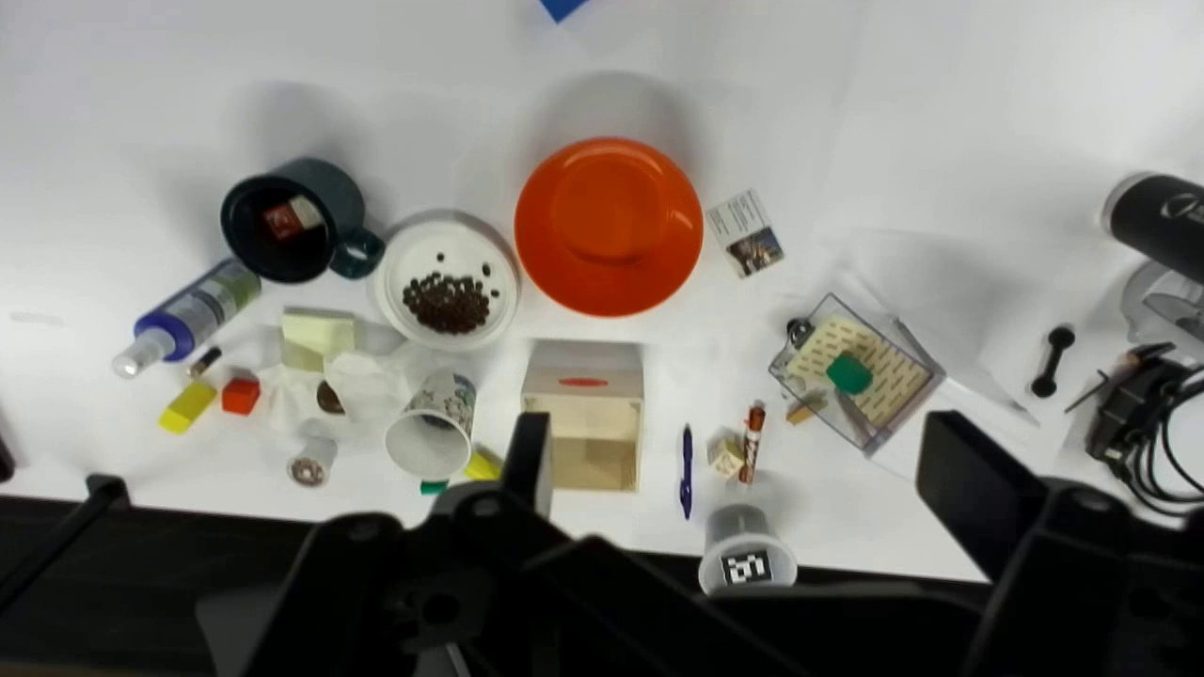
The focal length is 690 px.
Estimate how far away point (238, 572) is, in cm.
190.2
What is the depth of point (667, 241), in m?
0.672
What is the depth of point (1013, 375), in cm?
74.9
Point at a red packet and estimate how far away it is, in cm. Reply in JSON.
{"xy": [281, 221], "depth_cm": 65.7}
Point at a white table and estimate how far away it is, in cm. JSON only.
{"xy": [893, 113], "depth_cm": 62.1}
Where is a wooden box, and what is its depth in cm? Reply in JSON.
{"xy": [582, 370], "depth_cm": 75.7}
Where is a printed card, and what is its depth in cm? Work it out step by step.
Location: (744, 232)
Edges: (727, 200), (762, 270)
Size in the image = √((762 - 727)² + (270 - 200)²) = 78 px
True size ≈ 8.1 cm
Depth = focal length · true size / size in the image = 690 · 8.1 / 78 = 71.7 cm
